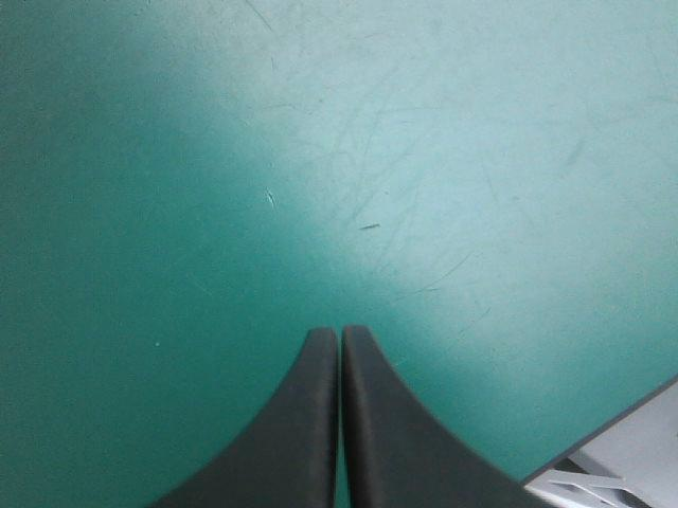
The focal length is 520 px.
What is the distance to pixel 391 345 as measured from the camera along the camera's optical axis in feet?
0.77

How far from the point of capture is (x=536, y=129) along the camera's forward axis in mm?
237

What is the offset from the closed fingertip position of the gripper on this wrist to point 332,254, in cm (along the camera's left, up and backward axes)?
(0.3, 1.9, -12.1)

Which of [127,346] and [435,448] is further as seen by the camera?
[127,346]

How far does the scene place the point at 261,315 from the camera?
0.24 metres

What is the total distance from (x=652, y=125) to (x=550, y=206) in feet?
0.19

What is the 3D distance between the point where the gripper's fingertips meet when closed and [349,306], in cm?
11.8

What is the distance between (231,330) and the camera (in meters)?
0.24

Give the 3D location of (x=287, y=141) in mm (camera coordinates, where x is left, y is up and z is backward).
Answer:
(22, 41, -247)

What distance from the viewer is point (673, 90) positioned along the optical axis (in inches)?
9.19

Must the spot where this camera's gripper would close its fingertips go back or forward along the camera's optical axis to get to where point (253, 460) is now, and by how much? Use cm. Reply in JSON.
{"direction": "back", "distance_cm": 5.2}

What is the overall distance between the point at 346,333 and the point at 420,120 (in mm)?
154

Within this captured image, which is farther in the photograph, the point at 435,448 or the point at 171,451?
the point at 171,451

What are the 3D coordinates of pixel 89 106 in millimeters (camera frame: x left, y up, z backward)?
(119, 59, -257)

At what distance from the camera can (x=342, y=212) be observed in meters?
0.24

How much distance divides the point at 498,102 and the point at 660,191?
79 millimetres

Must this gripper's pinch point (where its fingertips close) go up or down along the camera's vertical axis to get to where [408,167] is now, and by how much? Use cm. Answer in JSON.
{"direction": "up", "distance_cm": 5.9}

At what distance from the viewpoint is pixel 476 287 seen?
0.767 feet

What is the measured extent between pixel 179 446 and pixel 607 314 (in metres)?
0.20

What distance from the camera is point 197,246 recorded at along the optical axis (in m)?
0.25

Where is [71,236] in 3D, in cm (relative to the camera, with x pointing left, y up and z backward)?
(12.6, -0.4, -25.2)

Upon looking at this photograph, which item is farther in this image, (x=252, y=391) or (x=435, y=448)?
(x=252, y=391)

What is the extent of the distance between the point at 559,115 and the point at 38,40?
0.827 ft

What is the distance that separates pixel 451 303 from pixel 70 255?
18.0 cm

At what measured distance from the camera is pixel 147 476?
24.0cm
